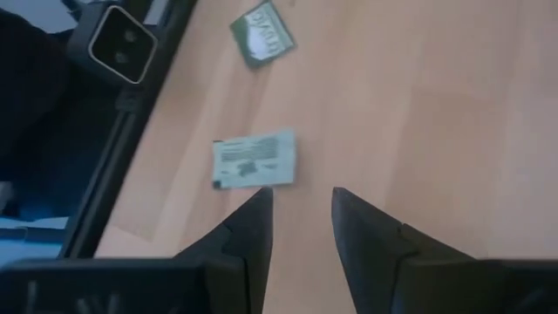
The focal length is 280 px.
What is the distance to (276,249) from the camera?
0.167m

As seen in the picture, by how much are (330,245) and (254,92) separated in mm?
114

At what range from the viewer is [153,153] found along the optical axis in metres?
0.218

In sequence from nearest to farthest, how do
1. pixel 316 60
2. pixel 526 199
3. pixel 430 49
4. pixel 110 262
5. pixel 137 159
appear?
pixel 110 262 < pixel 526 199 < pixel 430 49 < pixel 316 60 < pixel 137 159

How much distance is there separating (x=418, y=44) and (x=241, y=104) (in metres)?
0.121

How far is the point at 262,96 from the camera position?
0.652 ft

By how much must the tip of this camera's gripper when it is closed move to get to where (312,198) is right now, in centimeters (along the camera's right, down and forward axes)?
(1.0, 0.7, 5.9)

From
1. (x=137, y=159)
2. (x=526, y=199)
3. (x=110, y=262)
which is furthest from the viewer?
(x=137, y=159)

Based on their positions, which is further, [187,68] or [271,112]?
[187,68]

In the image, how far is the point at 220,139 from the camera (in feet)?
0.660

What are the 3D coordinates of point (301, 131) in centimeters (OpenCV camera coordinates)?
(1.5, -1.6, 18.2)

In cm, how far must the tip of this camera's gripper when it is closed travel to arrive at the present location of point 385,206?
6.6

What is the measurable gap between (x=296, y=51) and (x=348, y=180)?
0.324 ft

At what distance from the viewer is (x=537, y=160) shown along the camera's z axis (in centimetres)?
13.7

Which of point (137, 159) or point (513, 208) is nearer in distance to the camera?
point (513, 208)

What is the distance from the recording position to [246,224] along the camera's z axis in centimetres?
7.4

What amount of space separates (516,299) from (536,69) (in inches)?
6.56

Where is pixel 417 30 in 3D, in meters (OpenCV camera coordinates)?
(0.087, -0.078, 0.175)

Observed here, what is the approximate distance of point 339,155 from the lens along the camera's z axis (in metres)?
0.170

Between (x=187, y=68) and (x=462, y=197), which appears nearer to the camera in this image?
(x=462, y=197)

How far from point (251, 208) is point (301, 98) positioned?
118 millimetres

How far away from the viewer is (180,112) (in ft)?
0.720

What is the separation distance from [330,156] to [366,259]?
9.8cm

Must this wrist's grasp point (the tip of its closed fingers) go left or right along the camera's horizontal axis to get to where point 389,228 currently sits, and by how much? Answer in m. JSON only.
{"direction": "right", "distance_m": 0.018}

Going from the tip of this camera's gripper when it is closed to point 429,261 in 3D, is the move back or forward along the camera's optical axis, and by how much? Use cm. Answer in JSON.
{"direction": "back", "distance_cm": 5.2}

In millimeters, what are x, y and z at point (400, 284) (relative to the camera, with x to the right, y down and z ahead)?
(27, 28, 61)

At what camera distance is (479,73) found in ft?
0.512
